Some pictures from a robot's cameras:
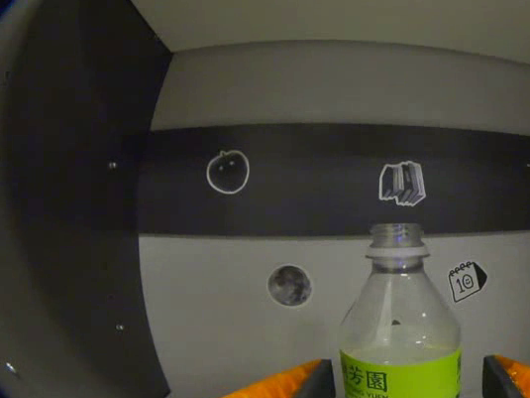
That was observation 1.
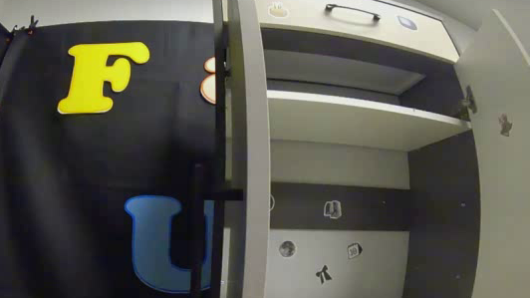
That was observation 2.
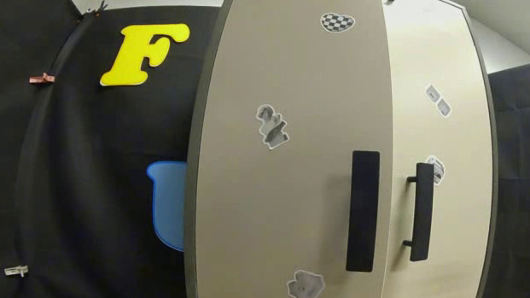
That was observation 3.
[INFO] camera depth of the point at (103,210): 74 centimeters.
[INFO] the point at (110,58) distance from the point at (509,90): 164 centimeters.
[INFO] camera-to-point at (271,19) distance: 39 centimeters.
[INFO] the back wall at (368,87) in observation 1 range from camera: 29 centimeters.
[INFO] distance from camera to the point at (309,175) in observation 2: 77 centimeters.
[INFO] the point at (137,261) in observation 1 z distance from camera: 32 centimeters.
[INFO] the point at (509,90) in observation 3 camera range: 85 centimeters.
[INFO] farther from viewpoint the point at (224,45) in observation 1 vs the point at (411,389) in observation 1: The point at (224,45) in observation 1.
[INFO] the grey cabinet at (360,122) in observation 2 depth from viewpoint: 63 centimeters.
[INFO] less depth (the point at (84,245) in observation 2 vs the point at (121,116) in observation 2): The point at (84,245) in observation 2.
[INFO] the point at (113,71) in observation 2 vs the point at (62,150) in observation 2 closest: The point at (62,150) in observation 2.
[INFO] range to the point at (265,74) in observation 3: 37 centimeters.
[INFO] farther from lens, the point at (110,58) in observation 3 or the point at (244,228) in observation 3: The point at (110,58) in observation 3.
